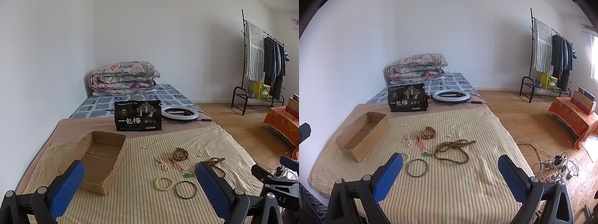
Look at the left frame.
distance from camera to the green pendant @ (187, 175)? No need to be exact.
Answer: 41 cm.
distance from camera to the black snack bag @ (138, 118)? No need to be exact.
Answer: 68 cm.
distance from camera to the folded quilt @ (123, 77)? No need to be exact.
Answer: 135 cm.
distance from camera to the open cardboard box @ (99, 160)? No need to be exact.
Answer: 49 cm.
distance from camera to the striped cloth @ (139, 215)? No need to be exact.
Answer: 30 cm.
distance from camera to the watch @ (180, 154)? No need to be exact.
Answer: 51 cm.
